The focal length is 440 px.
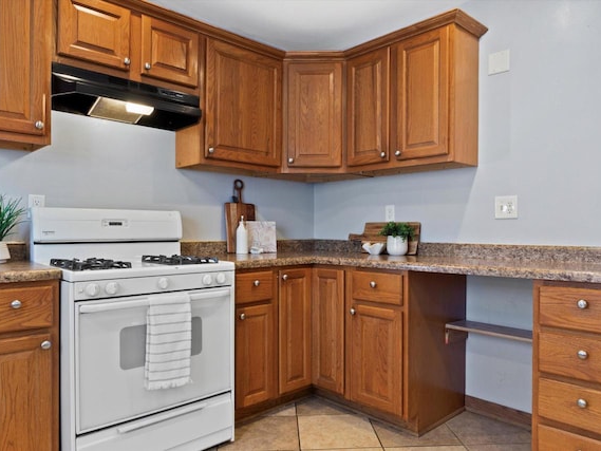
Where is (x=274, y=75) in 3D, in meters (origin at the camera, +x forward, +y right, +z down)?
(2.82, -0.17, -0.95)

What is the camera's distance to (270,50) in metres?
2.76

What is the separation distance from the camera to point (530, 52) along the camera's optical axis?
7.35ft

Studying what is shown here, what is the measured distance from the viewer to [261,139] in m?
2.76

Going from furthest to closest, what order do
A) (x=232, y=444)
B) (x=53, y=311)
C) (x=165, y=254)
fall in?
1. (x=165, y=254)
2. (x=232, y=444)
3. (x=53, y=311)

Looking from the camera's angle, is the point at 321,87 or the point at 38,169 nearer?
the point at 38,169

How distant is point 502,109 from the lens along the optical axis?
234cm

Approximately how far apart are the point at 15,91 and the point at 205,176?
113 centimetres

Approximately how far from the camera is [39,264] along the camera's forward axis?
1939 millimetres

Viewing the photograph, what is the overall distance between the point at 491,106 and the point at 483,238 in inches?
28.3

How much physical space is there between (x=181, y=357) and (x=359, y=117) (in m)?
1.74

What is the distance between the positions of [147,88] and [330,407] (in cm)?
198

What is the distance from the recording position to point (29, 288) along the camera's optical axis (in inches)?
64.2

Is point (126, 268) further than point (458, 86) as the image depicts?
No

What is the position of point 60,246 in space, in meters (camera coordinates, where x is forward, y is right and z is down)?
(2.13, -1.14, 0.10)

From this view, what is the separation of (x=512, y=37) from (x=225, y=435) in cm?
248

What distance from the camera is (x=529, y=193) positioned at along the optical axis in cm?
224

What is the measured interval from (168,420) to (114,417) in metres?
0.24

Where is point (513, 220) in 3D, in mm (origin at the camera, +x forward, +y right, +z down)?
(2299, 1121, -28)

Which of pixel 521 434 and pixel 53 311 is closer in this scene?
pixel 53 311

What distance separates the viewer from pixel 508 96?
91.4 inches

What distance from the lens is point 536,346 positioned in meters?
1.65

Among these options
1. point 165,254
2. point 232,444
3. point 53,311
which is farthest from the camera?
point 165,254
